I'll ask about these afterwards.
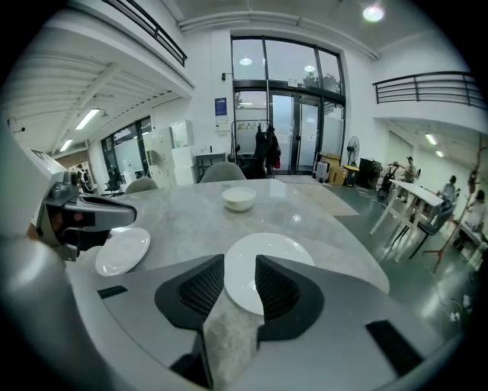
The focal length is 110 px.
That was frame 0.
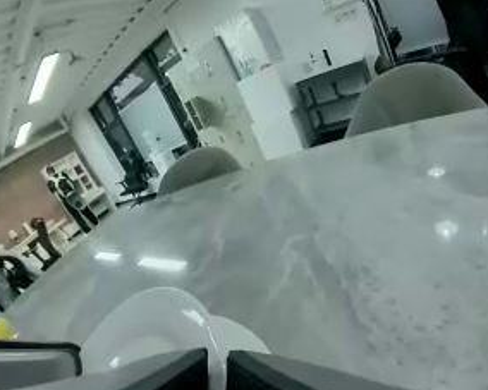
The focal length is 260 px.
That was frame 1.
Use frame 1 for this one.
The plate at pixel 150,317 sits 13.3 cm from the camera.
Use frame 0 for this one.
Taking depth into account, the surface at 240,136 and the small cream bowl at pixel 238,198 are 299.0 cm apart.
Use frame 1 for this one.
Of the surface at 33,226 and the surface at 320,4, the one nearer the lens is the surface at 320,4.
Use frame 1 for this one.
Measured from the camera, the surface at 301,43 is 261.5 cm away.
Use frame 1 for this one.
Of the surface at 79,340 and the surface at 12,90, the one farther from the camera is the surface at 12,90.
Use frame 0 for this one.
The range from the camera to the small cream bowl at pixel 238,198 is 31.4 cm.
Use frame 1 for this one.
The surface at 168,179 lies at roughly 67.6 cm from the camera.
